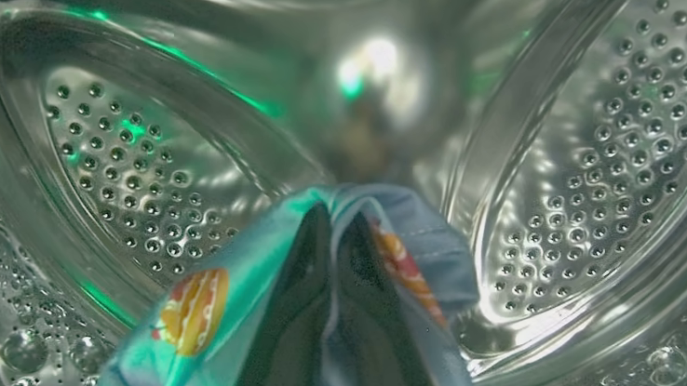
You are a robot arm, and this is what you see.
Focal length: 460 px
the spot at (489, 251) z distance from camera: 29.2 cm
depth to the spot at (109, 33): 23.8 cm
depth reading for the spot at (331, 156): 27.0 cm
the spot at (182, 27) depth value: 23.7 cm
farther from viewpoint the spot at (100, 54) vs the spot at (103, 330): the spot at (103, 330)
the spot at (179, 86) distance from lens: 25.6 cm
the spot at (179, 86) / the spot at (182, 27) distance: 3.5 cm
